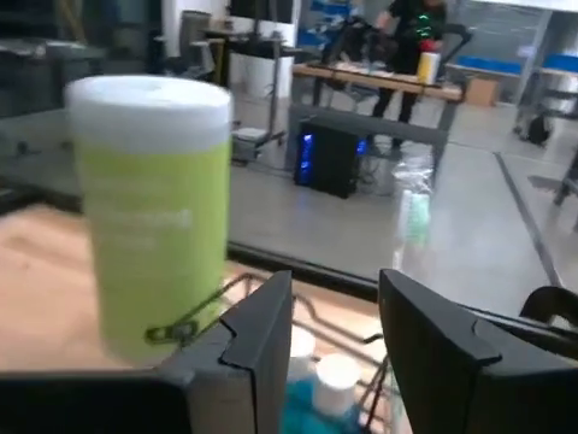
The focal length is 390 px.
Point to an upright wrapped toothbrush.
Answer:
[414, 223]

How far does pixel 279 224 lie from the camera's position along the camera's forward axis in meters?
2.412

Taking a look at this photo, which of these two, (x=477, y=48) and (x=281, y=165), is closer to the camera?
(x=281, y=165)

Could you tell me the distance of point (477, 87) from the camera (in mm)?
4510

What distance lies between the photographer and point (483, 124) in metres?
4.577

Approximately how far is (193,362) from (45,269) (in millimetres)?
428

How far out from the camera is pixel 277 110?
3.575 metres

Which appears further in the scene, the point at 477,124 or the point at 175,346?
the point at 477,124

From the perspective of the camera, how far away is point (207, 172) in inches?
10.59

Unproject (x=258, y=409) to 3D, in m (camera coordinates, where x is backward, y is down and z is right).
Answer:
(-0.061, 0.030, -0.005)

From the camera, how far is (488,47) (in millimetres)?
4256

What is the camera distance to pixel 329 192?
114.56 inches

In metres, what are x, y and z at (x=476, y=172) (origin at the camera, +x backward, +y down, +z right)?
(-3.600, -0.414, 1.766)

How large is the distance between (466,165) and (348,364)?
3982 millimetres

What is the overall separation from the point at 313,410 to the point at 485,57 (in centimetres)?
503.8

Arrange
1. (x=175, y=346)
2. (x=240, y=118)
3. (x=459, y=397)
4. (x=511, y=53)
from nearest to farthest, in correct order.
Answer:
(x=459, y=397) < (x=175, y=346) < (x=240, y=118) < (x=511, y=53)

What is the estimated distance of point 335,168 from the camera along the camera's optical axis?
9.256ft

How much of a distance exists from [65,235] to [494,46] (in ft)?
16.168
